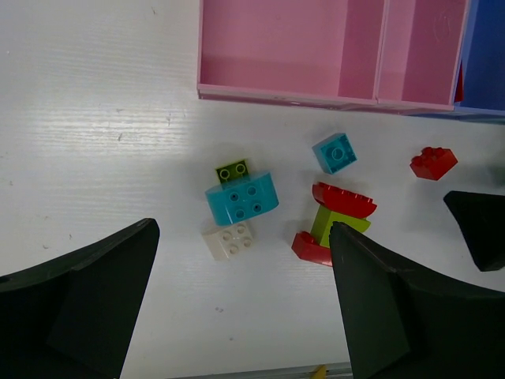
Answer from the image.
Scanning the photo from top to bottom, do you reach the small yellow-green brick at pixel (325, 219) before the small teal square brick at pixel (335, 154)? no
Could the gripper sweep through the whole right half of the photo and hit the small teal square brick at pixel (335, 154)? yes
